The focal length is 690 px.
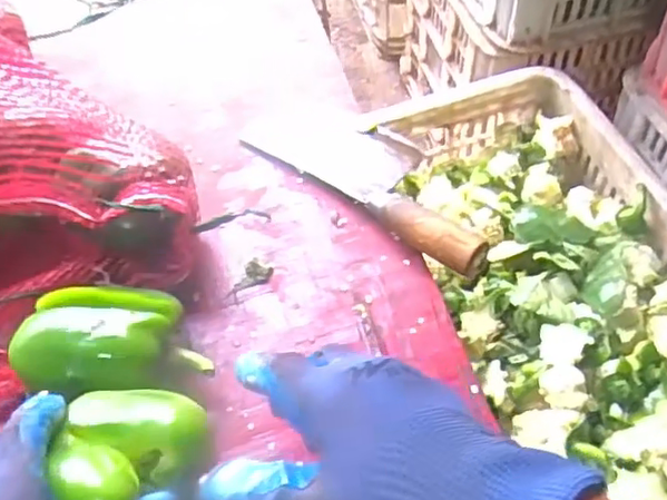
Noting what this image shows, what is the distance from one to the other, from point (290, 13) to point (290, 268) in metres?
0.32

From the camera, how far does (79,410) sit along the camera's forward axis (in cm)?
38.2

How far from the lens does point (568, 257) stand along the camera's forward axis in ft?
1.97

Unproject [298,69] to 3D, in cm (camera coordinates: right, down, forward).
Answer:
(-3.3, -17.3, 66.4)

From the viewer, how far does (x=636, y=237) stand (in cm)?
62.5

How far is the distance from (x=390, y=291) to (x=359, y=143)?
0.480 ft

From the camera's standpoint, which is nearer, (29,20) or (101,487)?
(101,487)

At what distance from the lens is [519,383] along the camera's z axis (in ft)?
1.85

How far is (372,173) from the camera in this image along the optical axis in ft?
1.82

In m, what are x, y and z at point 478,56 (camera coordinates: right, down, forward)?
(0.166, -0.222, 0.786)

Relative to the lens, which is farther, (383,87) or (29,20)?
(383,87)

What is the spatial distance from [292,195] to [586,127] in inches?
12.80

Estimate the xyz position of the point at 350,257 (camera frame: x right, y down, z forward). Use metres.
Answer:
(0.013, 0.006, 0.523)

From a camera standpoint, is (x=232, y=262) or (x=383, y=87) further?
(x=383, y=87)

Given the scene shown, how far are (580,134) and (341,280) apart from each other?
1.111 ft

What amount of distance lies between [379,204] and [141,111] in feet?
0.85

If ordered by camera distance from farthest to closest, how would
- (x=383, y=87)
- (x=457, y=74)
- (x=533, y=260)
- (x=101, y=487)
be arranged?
1. (x=383, y=87)
2. (x=457, y=74)
3. (x=533, y=260)
4. (x=101, y=487)

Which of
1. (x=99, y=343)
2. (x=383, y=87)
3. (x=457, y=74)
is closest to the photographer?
(x=99, y=343)

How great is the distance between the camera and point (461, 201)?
65.4 cm

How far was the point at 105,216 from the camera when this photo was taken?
465mm

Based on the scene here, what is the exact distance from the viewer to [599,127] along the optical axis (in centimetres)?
67.0

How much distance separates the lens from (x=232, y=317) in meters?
0.50

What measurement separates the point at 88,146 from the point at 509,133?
445mm
